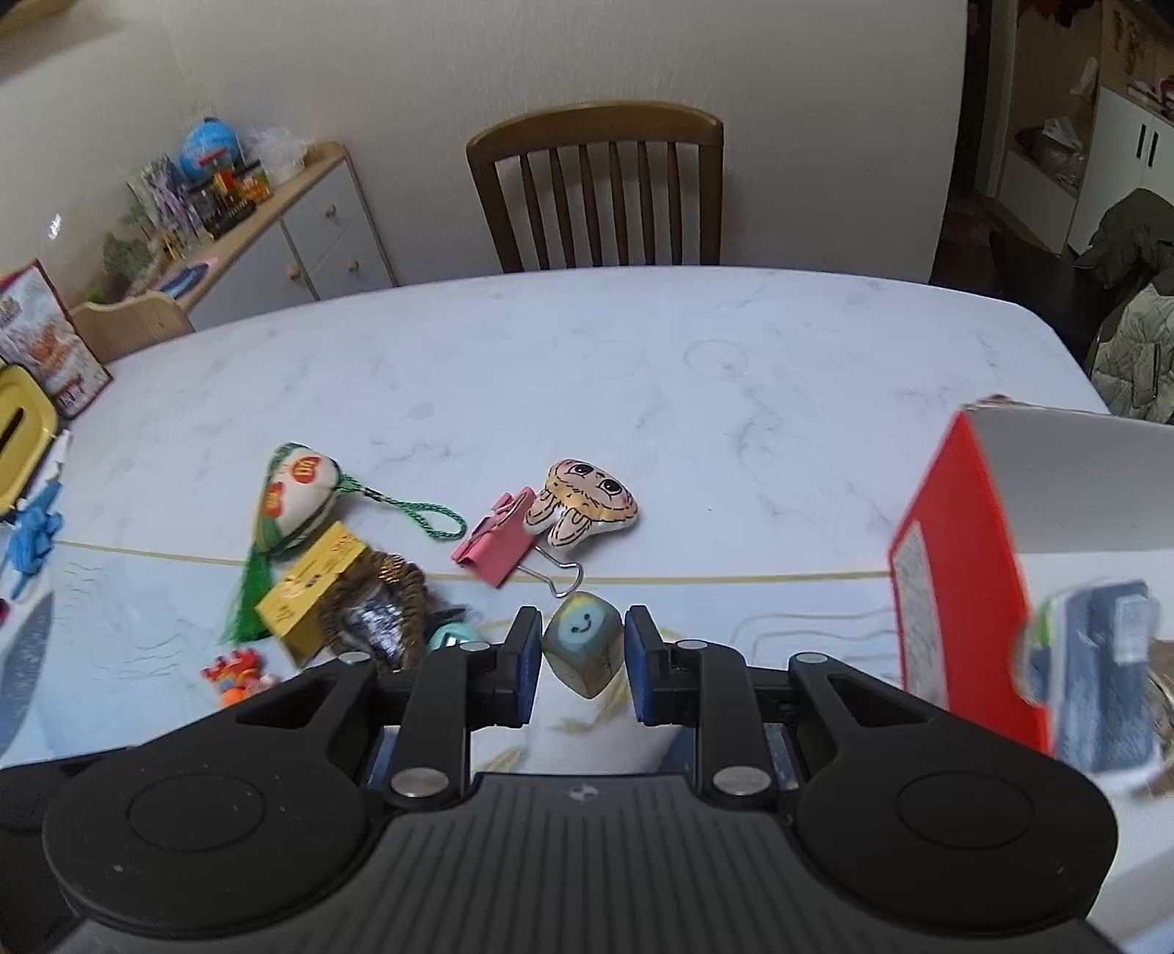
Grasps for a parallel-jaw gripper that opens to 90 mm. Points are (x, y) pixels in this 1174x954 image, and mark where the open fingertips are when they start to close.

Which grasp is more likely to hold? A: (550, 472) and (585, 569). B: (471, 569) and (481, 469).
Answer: A

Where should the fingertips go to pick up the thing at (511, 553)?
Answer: [[511, 484], [599, 589]]

